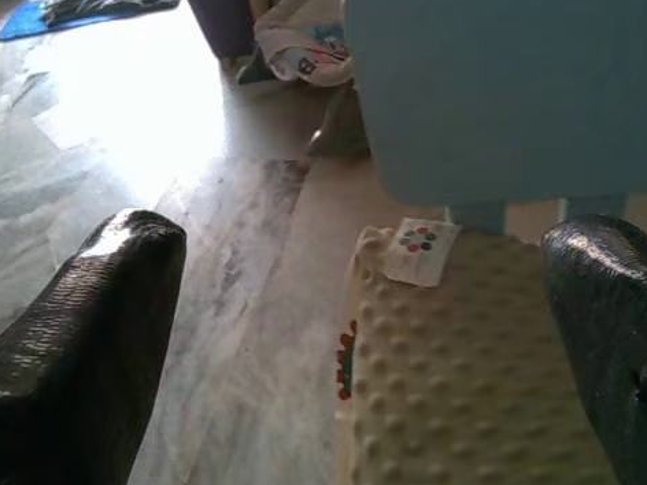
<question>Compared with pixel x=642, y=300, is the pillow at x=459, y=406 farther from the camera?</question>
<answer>Yep.</answer>
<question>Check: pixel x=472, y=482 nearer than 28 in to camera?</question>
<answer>Yep.</answer>
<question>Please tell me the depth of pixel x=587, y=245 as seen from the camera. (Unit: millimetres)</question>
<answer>It's roughly 88 mm from the lens.</answer>
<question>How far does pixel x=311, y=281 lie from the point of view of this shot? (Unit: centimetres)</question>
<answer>Around 101.9 cm.</answer>
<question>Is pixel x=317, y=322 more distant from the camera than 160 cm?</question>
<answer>Nope.</answer>
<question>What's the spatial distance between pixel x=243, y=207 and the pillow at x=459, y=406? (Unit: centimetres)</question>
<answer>About 88.7 cm.</answer>
